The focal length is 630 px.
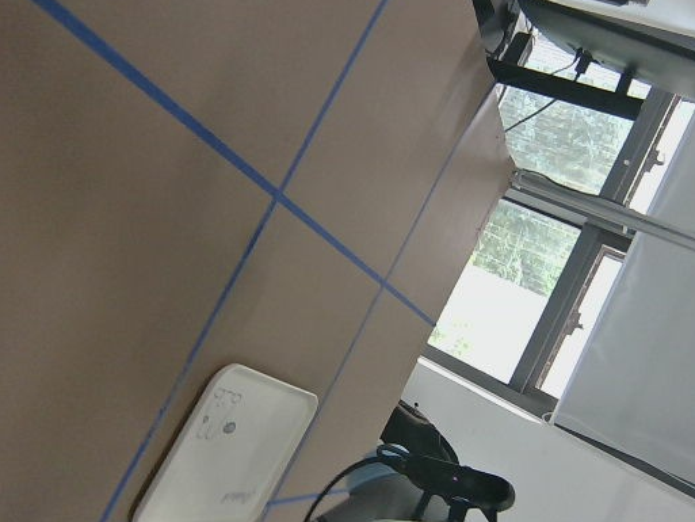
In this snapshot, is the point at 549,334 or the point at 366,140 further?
the point at 549,334

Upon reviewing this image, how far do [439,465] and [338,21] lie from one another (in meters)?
0.448

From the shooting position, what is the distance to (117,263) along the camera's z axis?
1.749 feet

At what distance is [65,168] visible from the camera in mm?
456

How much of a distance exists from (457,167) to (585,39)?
28.9 cm

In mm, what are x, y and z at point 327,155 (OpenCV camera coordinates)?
(-24, -124, 743)

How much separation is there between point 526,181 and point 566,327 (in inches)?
57.01

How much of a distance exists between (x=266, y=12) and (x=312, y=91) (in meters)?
0.118

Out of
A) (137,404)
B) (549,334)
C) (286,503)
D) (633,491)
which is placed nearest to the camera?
(137,404)

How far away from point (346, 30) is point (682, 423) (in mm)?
2229

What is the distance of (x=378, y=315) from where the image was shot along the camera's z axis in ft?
3.574

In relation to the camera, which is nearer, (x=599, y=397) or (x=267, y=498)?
(x=267, y=498)

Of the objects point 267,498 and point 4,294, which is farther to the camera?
point 267,498

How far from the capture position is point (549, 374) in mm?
2649

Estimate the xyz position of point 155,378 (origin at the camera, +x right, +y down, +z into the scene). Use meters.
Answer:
(-0.194, 0.119, 0.640)

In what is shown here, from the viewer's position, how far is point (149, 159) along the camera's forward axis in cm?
51.7

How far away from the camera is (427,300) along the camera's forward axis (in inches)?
50.36

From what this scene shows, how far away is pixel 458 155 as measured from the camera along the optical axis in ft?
3.602

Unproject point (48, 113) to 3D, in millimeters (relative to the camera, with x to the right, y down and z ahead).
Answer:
(-200, -99, 428)

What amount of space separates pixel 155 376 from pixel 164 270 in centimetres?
12.2

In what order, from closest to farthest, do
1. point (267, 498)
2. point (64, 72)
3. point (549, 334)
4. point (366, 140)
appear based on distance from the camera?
point (64, 72)
point (366, 140)
point (267, 498)
point (549, 334)

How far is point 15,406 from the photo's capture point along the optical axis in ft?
1.652

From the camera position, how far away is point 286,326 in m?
0.825
